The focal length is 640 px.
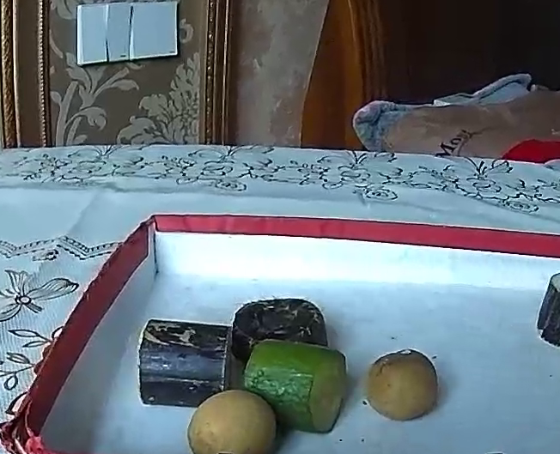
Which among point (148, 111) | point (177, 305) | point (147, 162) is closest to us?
point (177, 305)

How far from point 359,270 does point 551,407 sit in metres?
0.140

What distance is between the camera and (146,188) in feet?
1.664

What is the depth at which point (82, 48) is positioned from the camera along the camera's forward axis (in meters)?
0.889

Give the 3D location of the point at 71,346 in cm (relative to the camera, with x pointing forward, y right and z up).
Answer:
(24.2, -8.3, -4.5)

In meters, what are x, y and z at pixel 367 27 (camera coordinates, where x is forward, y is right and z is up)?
(1.184, 0.157, 0.382)

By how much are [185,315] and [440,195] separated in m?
0.280

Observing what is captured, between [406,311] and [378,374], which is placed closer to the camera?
[378,374]

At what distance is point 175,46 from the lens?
0.995 metres

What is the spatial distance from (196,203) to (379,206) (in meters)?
0.136

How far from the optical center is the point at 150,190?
0.502 metres

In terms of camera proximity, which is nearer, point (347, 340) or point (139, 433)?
point (139, 433)

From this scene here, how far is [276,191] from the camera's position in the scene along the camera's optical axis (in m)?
0.506

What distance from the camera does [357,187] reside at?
1.718 ft

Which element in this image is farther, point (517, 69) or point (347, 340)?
point (517, 69)

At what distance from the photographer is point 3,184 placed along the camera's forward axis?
52.0 centimetres

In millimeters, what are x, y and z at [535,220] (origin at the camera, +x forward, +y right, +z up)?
(477, 198, 8)

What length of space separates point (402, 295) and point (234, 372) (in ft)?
0.412

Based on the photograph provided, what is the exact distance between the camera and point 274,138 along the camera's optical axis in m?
1.269

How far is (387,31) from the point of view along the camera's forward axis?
4.031ft

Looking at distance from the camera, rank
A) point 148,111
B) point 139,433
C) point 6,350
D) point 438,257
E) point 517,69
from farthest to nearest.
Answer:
point 517,69 > point 148,111 > point 438,257 > point 6,350 > point 139,433

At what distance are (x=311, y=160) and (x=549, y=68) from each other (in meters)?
1.477

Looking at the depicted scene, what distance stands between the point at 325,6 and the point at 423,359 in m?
1.146
